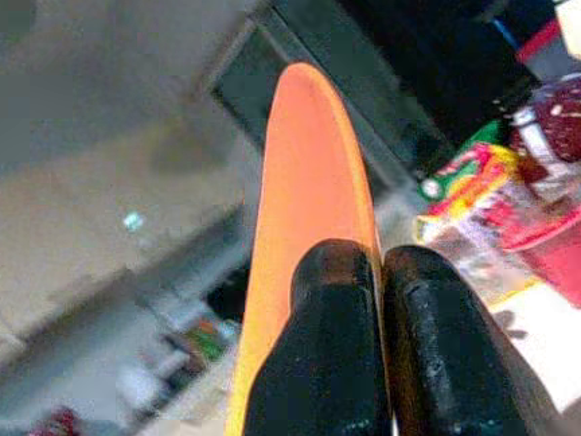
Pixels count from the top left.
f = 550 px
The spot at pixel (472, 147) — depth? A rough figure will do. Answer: Around 0.68 m.
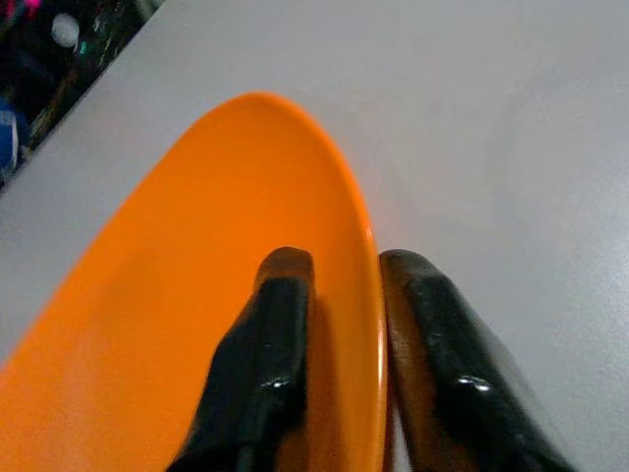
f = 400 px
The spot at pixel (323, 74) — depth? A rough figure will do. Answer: Around 0.16 m.
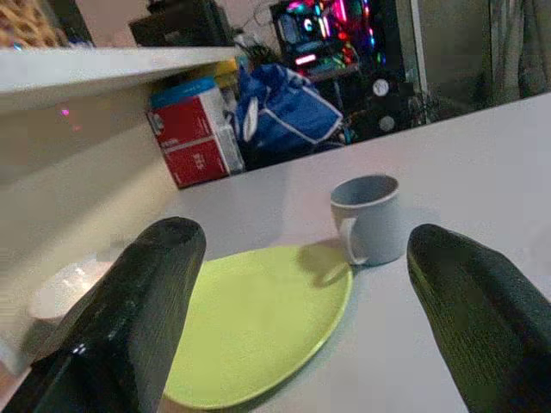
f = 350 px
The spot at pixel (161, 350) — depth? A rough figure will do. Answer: Around 0.07 m.
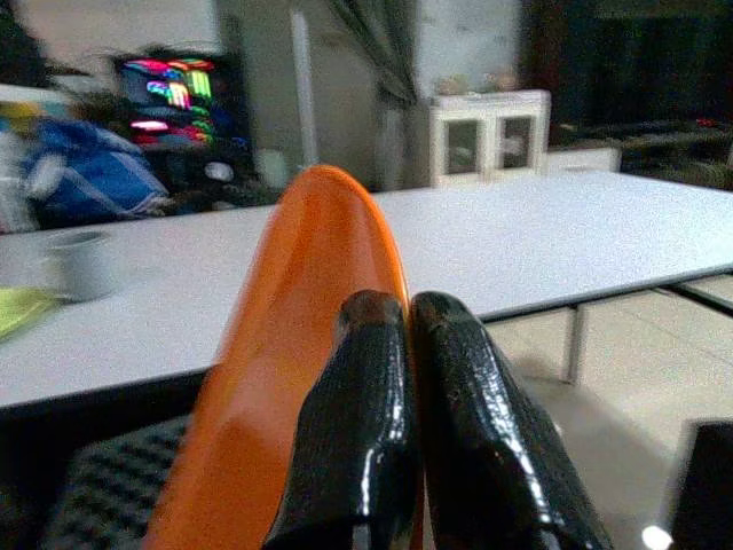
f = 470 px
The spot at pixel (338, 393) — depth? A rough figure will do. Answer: Around 0.06 m.
